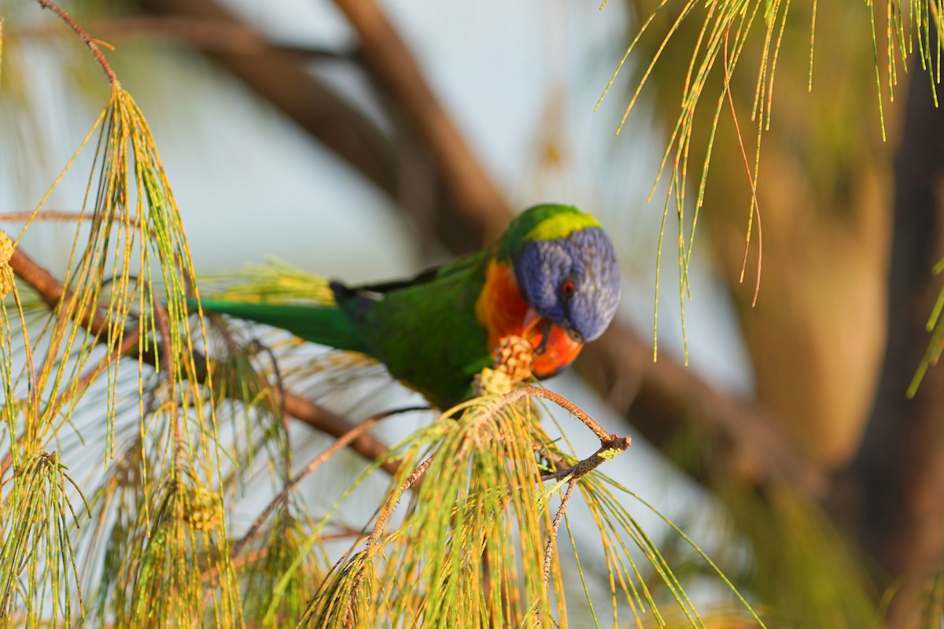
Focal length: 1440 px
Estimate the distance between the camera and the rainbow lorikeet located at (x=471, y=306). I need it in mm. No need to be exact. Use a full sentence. The camera is separated from the rainbow lorikeet located at (x=471, y=306) by 704 mm.
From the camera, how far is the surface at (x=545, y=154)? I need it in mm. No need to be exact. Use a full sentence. The distance between the lens and the surface at (x=545, y=154) is 774 mm.
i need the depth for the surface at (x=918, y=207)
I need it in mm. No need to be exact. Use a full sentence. The distance between the lens and the surface at (x=918, y=207) is 736 mm.
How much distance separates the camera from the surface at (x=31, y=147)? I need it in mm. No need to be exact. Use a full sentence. From where the picture was taken, the surface at (x=31, y=147) is about 800 mm away.
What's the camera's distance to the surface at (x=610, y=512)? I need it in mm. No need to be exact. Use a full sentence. From where the picture was taken, the surface at (x=610, y=512) is about 472 mm away.
